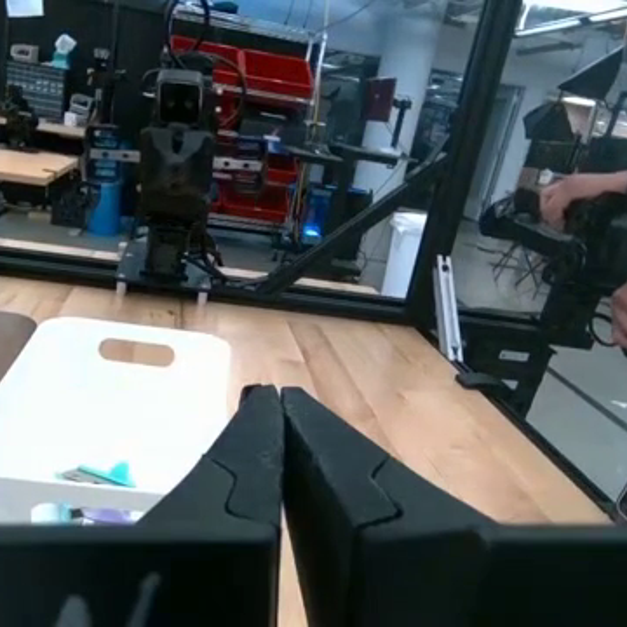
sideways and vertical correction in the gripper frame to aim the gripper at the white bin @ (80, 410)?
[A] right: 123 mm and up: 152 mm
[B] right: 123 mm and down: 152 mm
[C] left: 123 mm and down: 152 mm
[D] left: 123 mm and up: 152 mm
C
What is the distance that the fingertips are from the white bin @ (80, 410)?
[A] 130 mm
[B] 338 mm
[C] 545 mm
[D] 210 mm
B
